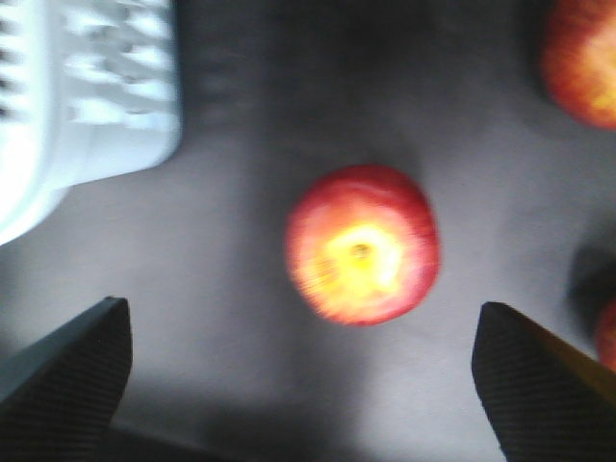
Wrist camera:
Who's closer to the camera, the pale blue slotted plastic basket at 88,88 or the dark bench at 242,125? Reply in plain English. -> The pale blue slotted plastic basket at 88,88 and the dark bench at 242,125 differ in depth, and the closer of them is the pale blue slotted plastic basket.
